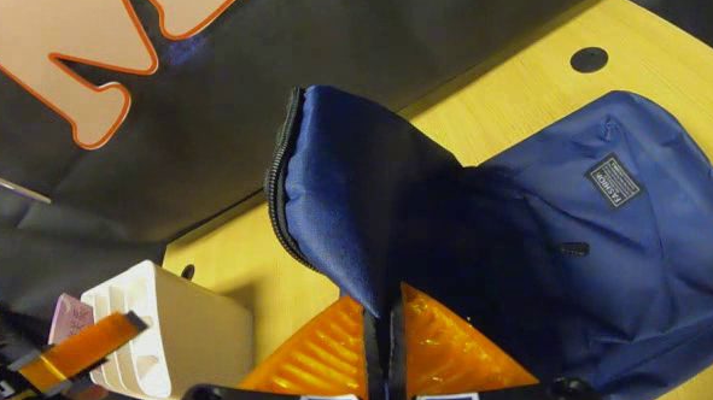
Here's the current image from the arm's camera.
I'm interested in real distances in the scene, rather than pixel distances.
Based on this photo, what's the distance between point (591, 293) and point (568, 274)? -> 28 millimetres
Determine whether point (485, 82) is located at a distance greater than 960 millimetres from the camera. True or false? -> false
what is distance between point (329, 251) and point (116, 154) -> 493 millimetres
Which one is closer to the lens, point (191, 77) or point (568, 274), in this image? -> point (568, 274)
Point (591, 293) or point (329, 251): which one is nearer the camera? -> point (329, 251)
What's the distance from my viewpoint to point (116, 154)? -> 481 millimetres
i need the depth for point (273, 303) -> 522 millimetres
Say how far point (273, 303) is from point (191, 77). -> 358 millimetres
